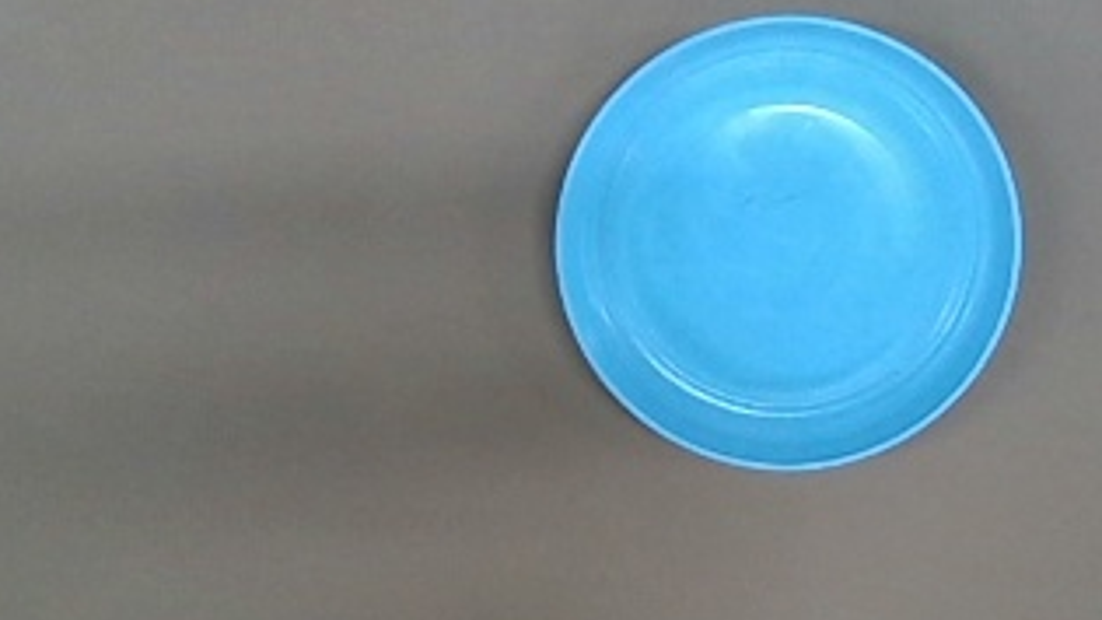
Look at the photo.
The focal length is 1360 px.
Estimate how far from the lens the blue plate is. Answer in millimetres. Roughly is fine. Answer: 590 millimetres
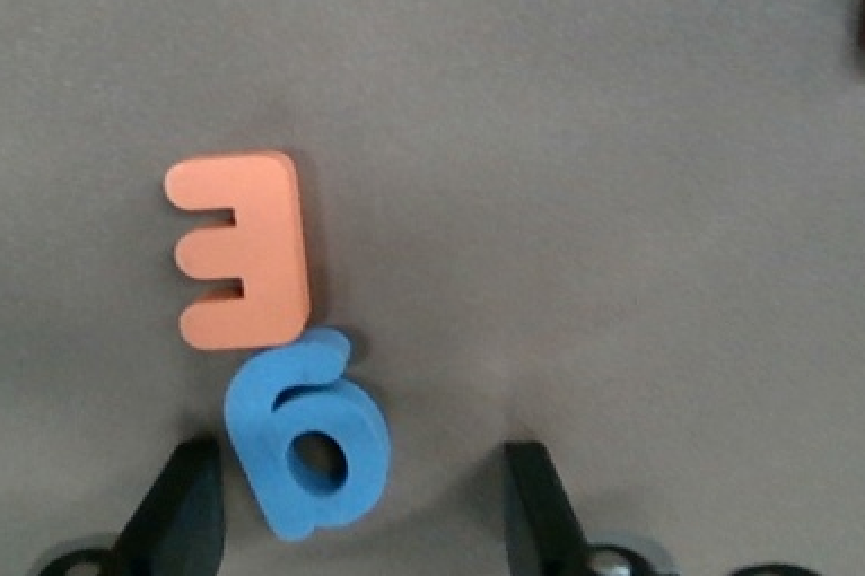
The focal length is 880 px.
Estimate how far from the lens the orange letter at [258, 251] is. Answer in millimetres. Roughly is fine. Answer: 142 millimetres
